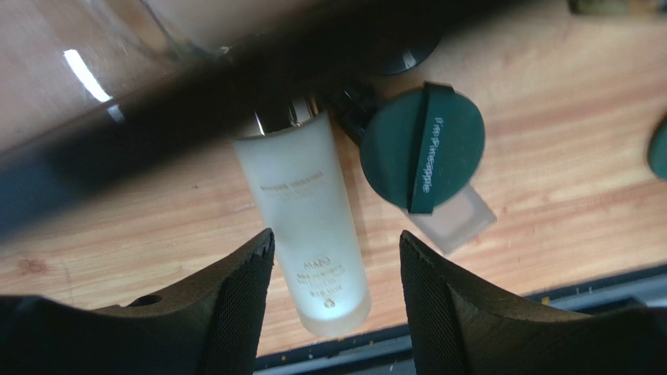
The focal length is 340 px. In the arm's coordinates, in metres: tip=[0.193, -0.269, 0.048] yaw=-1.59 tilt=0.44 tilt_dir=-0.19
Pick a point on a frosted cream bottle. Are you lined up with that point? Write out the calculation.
Frosted cream bottle: pixel (306, 226)
Spot straight below the gripper: (336, 231)
Gap right in the picture ~ -0.013 m
Gap up in the picture ~ 0.005 m
Picture right, in the arm's axes = (cos(yaw), sin(yaw)) = (cos(-1.59), sin(-1.59)) = (-0.019, -1.000)
Picture up, in the arm's axes = (-sin(yaw), cos(yaw)) = (1.000, -0.019)
Move = gap right * picture right + gap up * picture up = -0.013 * (-0.019, -1.000) + 0.005 * (1.000, -0.019) = (0.005, 0.013) m
Target = tip + move = (0.193, -0.269) + (0.005, 0.013) = (0.198, -0.256) m
Length of the move = sqrt(0.005**2 + 0.013**2) = 0.014 m
Lined up (within 0.02 m)? 0.014 < 0.02, so yes
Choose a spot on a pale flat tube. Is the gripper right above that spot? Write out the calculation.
Pale flat tube: pixel (458, 223)
Spot straight below the gripper: (336, 231)
Gap right in the picture ~ 0.059 m
Gap up in the picture ~ -0.003 m
Picture right, in the arm's axes = (cos(yaw), sin(yaw)) = (cos(-1.59), sin(-1.59)) = (-0.019, -1.000)
Picture up, in the arm's axes = (-sin(yaw), cos(yaw)) = (1.000, -0.019)
Move = gap right * picture right + gap up * picture up = 0.059 * (-0.019, -1.000) + (-0.003) * (1.000, -0.019) = (-0.004, -0.059) m
Target = tip + move = (0.193, -0.269) + (-0.004, -0.059) = (0.189, -0.328) m
Length of the move = sqrt((-0.004)**2 + (-0.059)**2) = 0.059 m
Lined up (within 0.02 m)? 0.059 >= 0.02, so no
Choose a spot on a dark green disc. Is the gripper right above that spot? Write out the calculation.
Dark green disc: pixel (422, 149)
Spot straight below the gripper: (336, 231)
Gap right in the picture ~ 0.032 m
Gap up in the picture ~ 0.040 m
Picture right, in the arm's axes = (cos(yaw), sin(yaw)) = (cos(-1.59), sin(-1.59)) = (-0.019, -1.000)
Picture up, in the arm's axes = (-sin(yaw), cos(yaw)) = (1.000, -0.019)
Move = gap right * picture right + gap up * picture up = 0.032 * (-0.019, -1.000) + 0.040 * (1.000, -0.019) = (0.039, -0.033) m
Target = tip + move = (0.193, -0.269) + (0.039, -0.033) = (0.232, -0.302) m
Length of the move = sqrt(0.039**2 + (-0.033)**2) = 0.051 m
Lined up (within 0.02 m)? 0.051 >= 0.02, so no
